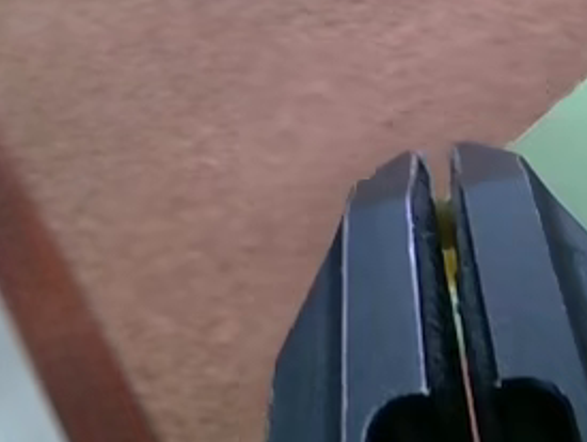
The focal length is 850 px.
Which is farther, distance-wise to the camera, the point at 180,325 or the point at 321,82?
the point at 321,82

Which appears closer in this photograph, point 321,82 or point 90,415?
point 90,415

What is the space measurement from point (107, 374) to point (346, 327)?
15.1cm

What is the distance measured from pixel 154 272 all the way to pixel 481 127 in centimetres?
10.2

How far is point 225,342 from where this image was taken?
0.21 metres

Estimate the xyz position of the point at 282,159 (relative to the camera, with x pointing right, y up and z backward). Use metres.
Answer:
(-0.003, 0.018, -0.243)

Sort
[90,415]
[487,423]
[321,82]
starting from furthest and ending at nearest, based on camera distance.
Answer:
[321,82] > [90,415] > [487,423]

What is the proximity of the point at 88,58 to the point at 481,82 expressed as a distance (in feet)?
0.40

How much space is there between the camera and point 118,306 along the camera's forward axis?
0.22 meters

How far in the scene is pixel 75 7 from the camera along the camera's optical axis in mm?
278

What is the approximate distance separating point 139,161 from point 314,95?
55mm

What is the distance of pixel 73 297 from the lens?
8.79 inches

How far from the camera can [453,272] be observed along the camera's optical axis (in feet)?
0.27

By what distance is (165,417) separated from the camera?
206mm

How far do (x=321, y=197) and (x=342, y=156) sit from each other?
1.5 cm

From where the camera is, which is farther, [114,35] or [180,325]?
[114,35]

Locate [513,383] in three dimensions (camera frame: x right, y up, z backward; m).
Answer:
(0.017, -0.012, -0.064)

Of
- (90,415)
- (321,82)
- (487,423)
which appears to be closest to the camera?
(487,423)

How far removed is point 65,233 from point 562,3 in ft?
0.57

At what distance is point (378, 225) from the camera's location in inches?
3.19

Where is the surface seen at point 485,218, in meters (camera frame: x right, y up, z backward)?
(0.018, 0.000, -0.078)

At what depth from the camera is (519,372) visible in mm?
64

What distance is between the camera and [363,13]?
272mm
